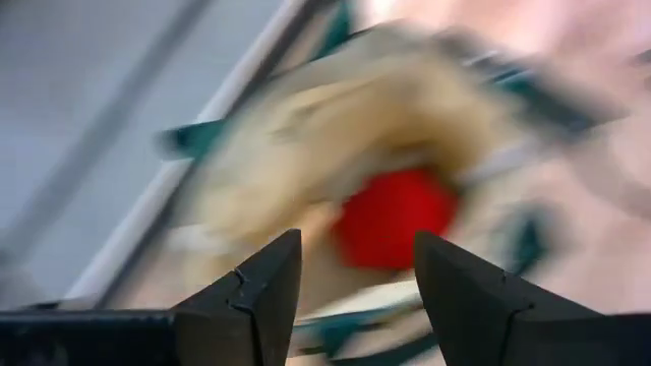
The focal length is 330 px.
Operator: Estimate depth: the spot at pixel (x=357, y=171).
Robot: 25.2 cm
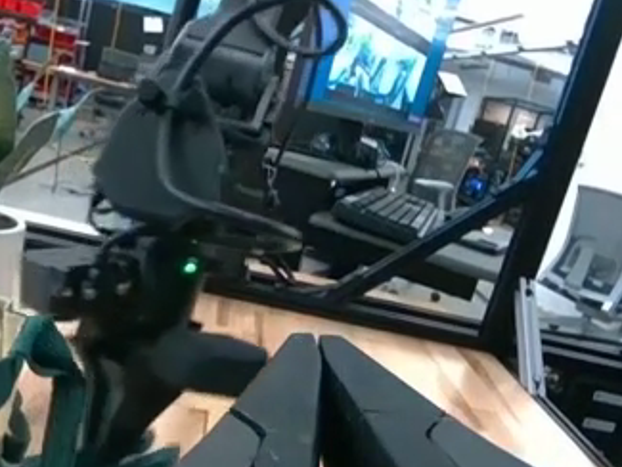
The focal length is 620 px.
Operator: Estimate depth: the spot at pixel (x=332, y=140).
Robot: 133.6 cm
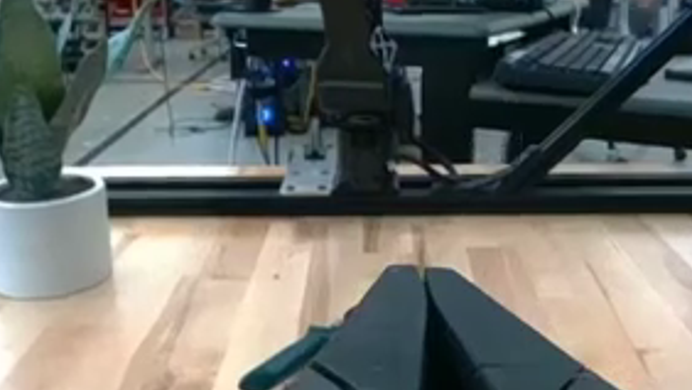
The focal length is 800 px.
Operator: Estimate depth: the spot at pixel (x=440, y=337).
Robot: 8.7 cm
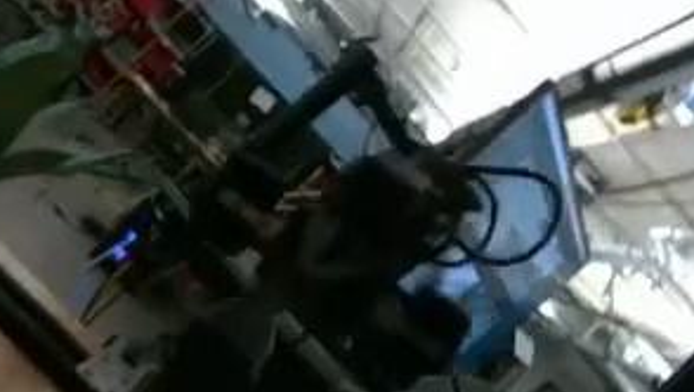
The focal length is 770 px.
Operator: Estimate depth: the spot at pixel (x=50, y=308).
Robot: 80.9 cm
